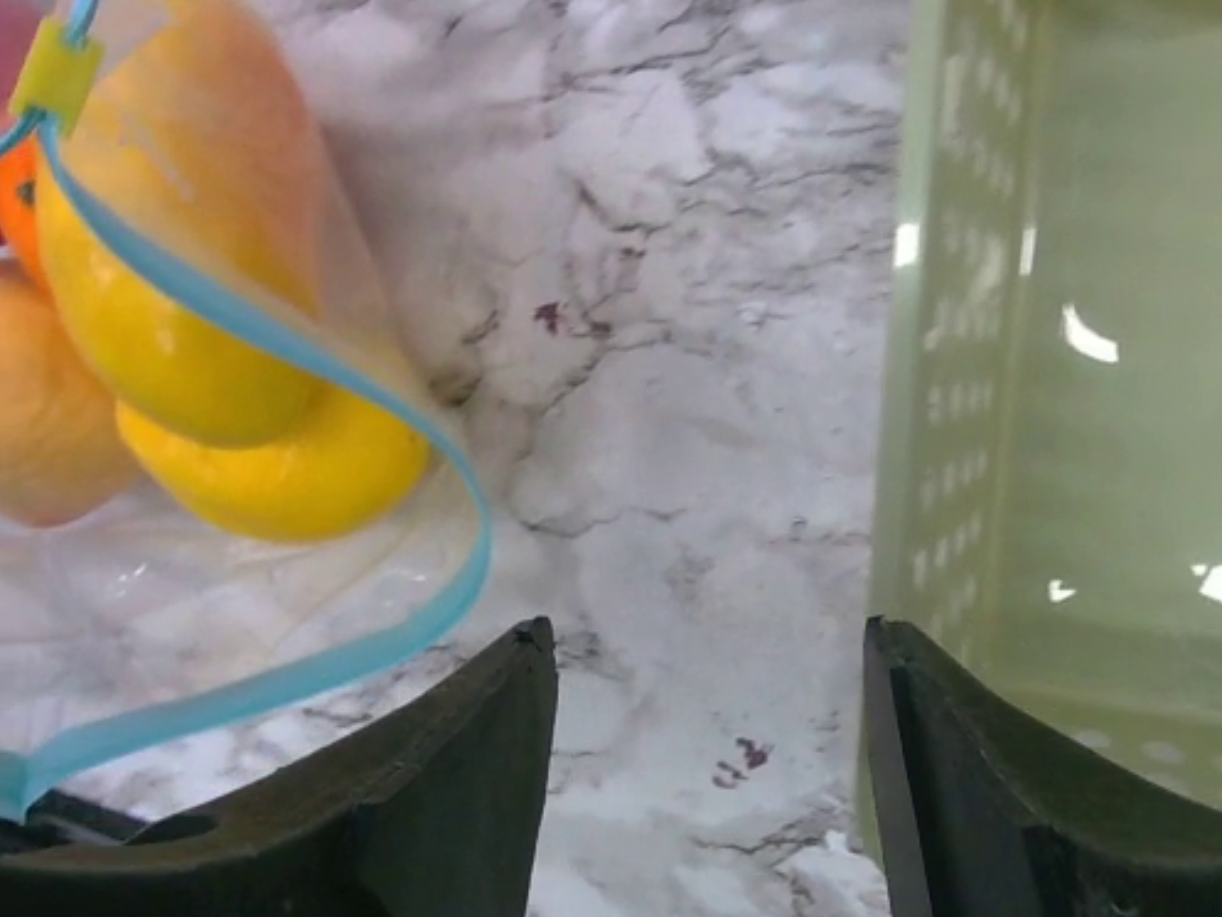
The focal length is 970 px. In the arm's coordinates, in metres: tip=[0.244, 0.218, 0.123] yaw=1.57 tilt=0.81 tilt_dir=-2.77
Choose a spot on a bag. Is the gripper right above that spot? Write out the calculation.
Bag: pixel (180, 291)
Going straight down, the gripper lands at: (885, 542)
Gap right in the picture ≈ -0.099 m
Gap up in the picture ≈ 0.059 m
Picture right, in the arm's axes = (cos(yaw), sin(yaw)) = (cos(1.57), sin(1.57)) = (0.001, 1.000)
Picture up, in the arm's axes = (-sin(yaw), cos(yaw)) = (-1.000, 0.001)
Move = gap right * picture right + gap up * picture up = -0.099 * (0.001, 1.000) + 0.059 * (-1.000, 0.001) = (-0.059, -0.099) m
New position = tip + move = (0.244, 0.218) + (-0.059, -0.099) = (0.185, 0.119) m
Length of the move = sqrt((-0.059)^2 + (-0.099)^2) = 0.115 m
Lined up (within 0.02 m)? 0.115 >= 0.02, so no
